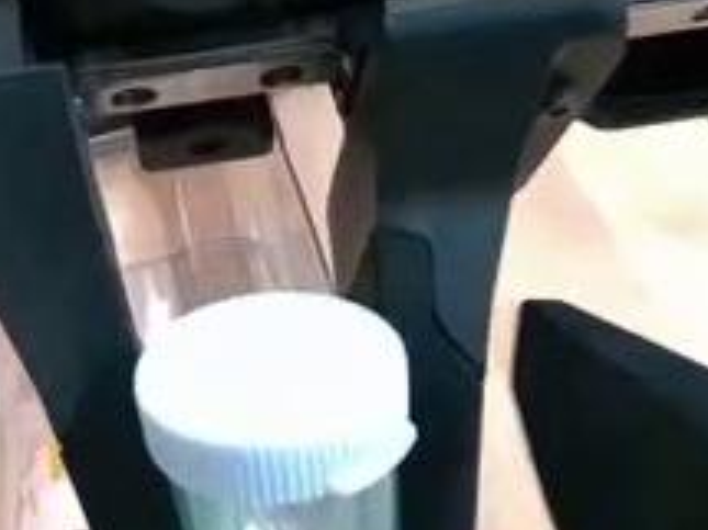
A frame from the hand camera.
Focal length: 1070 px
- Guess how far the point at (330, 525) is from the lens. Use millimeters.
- 111 millimeters
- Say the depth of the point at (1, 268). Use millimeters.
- 123 millimeters
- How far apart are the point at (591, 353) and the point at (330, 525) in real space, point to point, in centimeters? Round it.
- 3 centimeters
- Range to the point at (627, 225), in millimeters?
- 484 millimeters
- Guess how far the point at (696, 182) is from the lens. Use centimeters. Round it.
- 50 centimeters
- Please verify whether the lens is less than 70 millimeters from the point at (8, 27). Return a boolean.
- false
